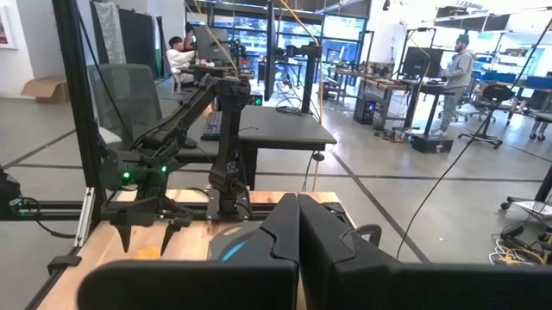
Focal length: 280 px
What depth would a depth sensor at the camera report for point 477,29? -> 5.02 meters
What's the z-distance of point 491,259 from the camera? -> 2.10 meters
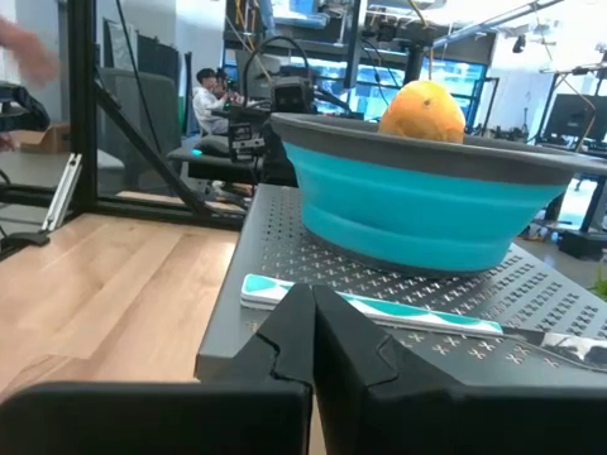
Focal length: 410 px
What depth would a depth sensor at the camera report for point 372,24? -> 1.30 meters
What's the z-distance of point 510,282 from the camera? -> 0.26 meters
